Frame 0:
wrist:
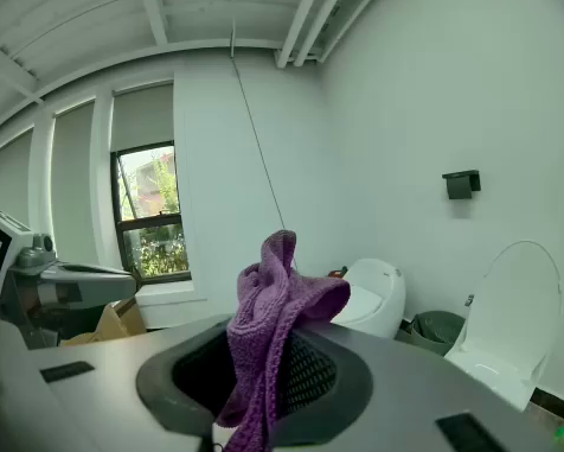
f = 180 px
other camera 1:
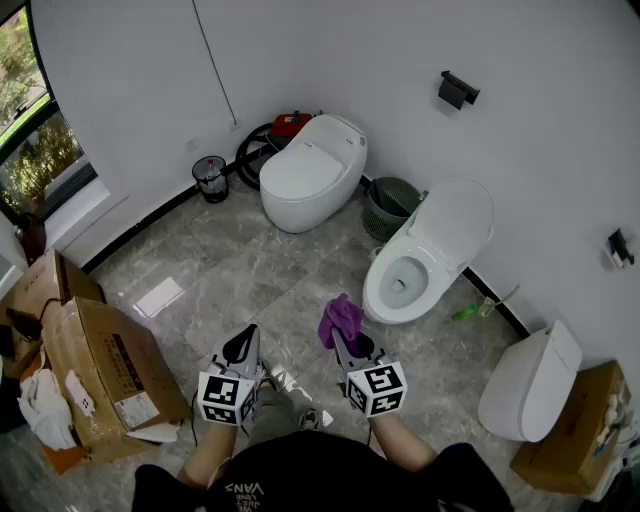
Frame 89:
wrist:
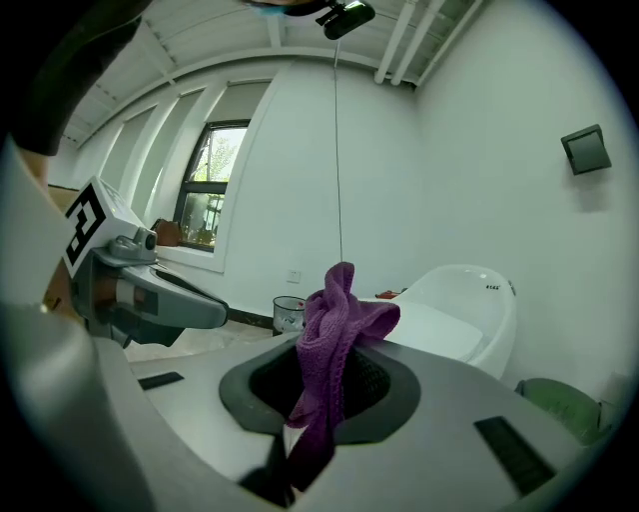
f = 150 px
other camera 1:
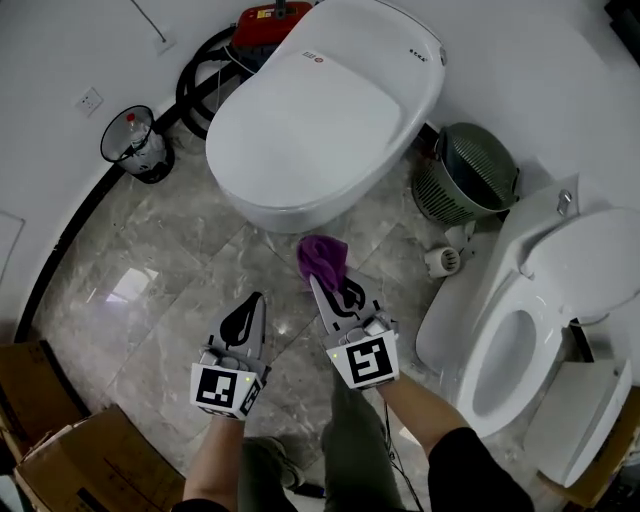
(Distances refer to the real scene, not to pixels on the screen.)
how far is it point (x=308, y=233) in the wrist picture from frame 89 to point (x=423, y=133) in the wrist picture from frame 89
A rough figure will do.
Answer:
1.4 meters
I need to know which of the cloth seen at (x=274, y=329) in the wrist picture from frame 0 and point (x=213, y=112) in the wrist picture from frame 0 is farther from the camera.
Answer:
point (x=213, y=112) in the wrist picture from frame 0
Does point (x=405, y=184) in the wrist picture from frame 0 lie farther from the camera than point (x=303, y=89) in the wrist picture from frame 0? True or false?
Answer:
false
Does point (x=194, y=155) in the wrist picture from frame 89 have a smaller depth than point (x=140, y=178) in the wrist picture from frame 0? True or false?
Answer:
true
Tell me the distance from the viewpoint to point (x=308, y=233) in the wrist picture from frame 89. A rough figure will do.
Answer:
1.0 meters
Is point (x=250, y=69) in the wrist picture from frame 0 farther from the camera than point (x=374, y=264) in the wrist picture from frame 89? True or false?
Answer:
true
